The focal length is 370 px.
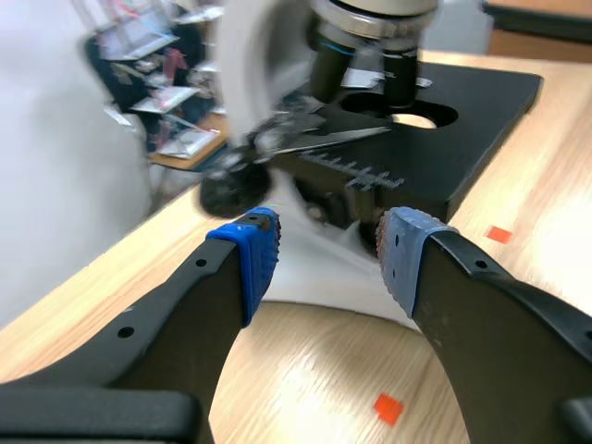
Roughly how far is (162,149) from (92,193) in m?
0.311

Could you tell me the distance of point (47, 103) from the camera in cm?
111.0

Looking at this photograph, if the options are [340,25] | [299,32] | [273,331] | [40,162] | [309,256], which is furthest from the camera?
[40,162]

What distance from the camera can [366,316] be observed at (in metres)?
0.334

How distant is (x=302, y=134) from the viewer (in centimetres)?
22.1

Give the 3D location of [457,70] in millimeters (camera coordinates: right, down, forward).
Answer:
(107, -107, 245)

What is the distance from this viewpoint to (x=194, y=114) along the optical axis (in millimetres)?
1368

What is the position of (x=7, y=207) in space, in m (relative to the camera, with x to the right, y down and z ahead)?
(-0.864, -0.062, 1.067)

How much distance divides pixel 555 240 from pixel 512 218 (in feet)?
0.148

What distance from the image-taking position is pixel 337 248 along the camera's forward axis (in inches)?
12.04

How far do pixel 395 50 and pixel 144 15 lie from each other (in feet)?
3.735

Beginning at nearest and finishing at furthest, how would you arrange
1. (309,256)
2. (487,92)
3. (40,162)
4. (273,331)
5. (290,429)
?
(487,92) < (290,429) < (309,256) < (273,331) < (40,162)

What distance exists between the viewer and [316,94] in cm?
20.8

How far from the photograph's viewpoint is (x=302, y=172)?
212 mm

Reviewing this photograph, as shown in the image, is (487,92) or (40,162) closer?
(487,92)

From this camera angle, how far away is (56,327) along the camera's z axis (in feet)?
1.289

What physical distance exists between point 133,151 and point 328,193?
1.326 m

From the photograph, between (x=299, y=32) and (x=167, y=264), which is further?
(x=167, y=264)

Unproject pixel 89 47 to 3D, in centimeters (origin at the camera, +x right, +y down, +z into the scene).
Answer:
(-59.8, -51.6, 102.5)

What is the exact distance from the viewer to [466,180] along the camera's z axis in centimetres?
17.0

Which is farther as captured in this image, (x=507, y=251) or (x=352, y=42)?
(x=507, y=251)

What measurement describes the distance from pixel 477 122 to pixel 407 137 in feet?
0.130

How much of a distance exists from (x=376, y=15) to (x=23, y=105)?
1256mm
